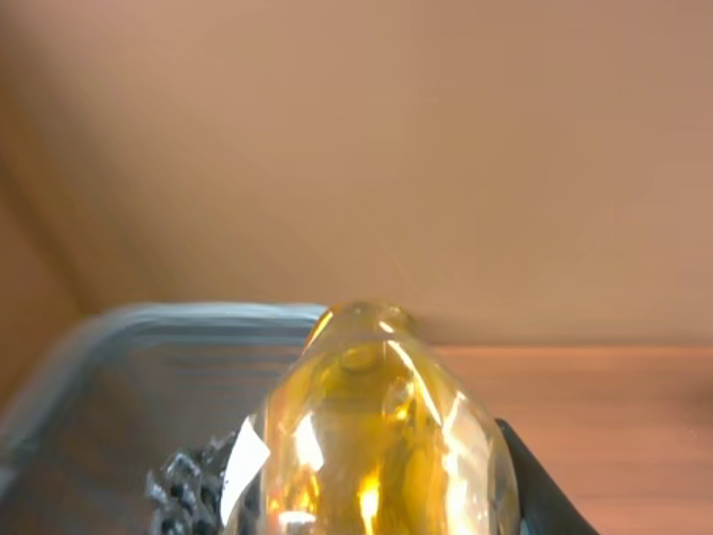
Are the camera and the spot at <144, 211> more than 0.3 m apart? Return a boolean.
True
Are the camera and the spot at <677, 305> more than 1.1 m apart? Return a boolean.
False
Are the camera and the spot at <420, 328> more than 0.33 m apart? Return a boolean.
True
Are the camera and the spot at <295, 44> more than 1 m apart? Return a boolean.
False
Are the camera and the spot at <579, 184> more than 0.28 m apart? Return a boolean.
True
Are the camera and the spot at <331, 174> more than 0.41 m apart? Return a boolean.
True
